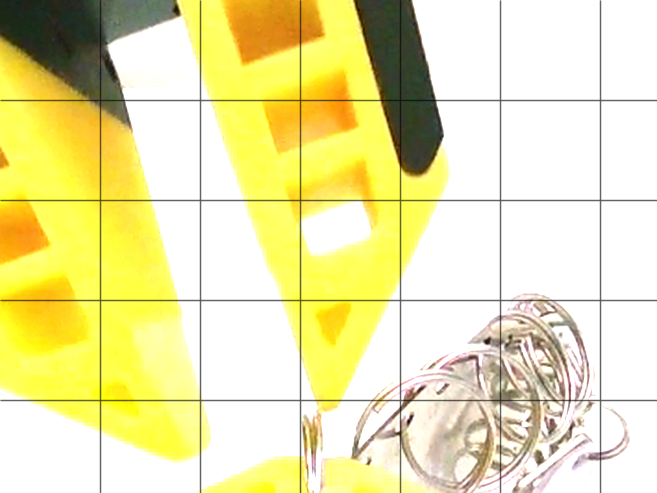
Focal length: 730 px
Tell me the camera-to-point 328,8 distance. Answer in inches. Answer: 3.3 in.
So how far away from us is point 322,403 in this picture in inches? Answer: 3.8 in.
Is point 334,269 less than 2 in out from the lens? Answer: No.
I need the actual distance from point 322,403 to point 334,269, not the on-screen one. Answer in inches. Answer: 0.7 in.
